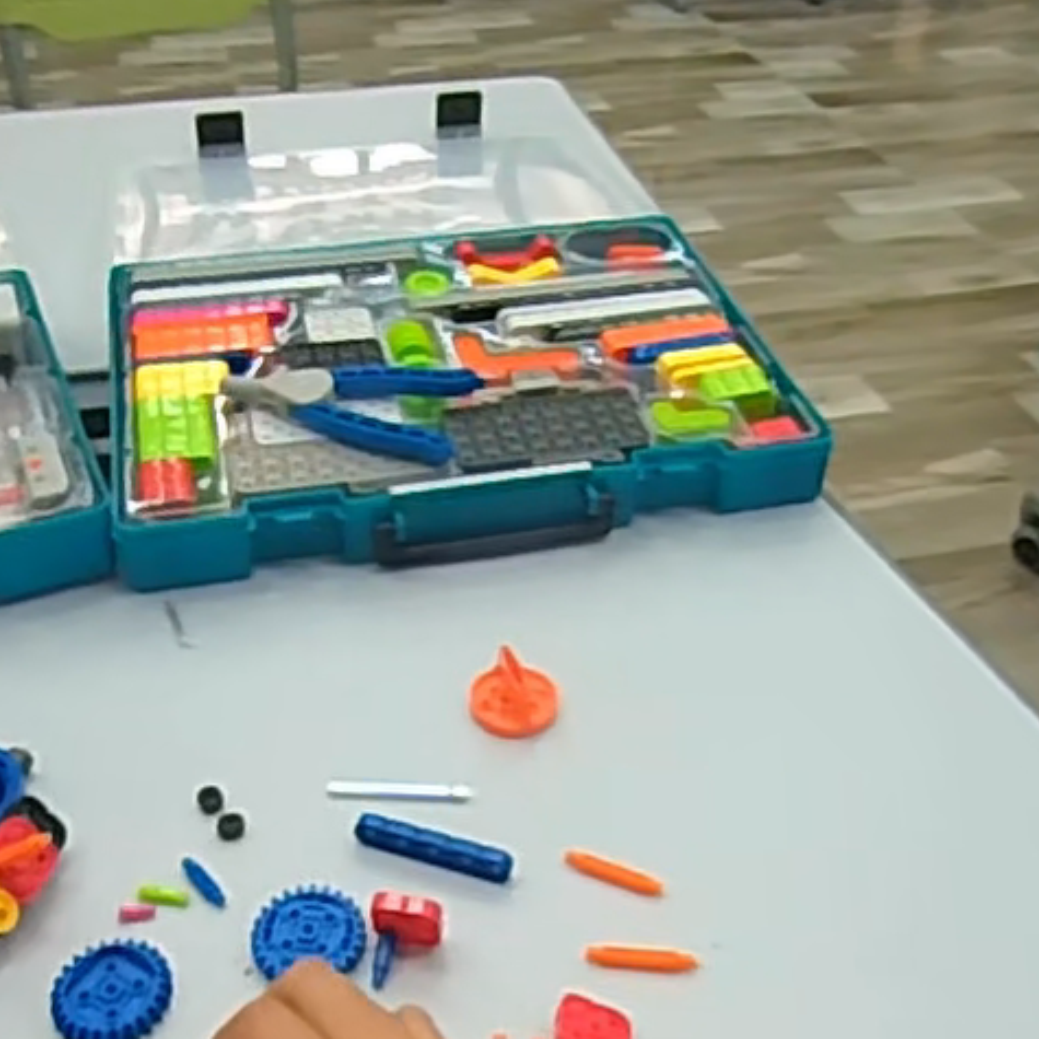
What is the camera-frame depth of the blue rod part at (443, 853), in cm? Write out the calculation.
Edge pixels: (355, 825), (514, 870)
True size parallel to the image plane ~ 6.3 cm
Apparent size = sqrt((514 - 355)**2 + (870 - 825)**2) = 165 px
Focal length ~ 1360 px
Distance from the camera = focal length * true size / apparent size = 1360 * 6.3 / 165 = 51.9 cm
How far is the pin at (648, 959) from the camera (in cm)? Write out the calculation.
Edge pixels: (583, 955), (699, 963)
True size parallel to the image plane ~ 4.1 cm
Apparent size = sqrt((699 - 583)**2 + (963 - 955)**2) = 116 px
Distance from the camera = focal length * true size / apparent size = 1360 * 4.1 / 116 = 48.1 cm
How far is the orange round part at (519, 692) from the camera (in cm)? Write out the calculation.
Edge pixels: (477, 674), (550, 728)
True size parallel to the image plane ~ 3.9 cm
Apparent size = sqrt((550 - 477)**2 + (728 - 674)**2) = 91 px
Distance from the camera = focal length * true size / apparent size = 1360 * 3.9 / 91 = 58.3 cm
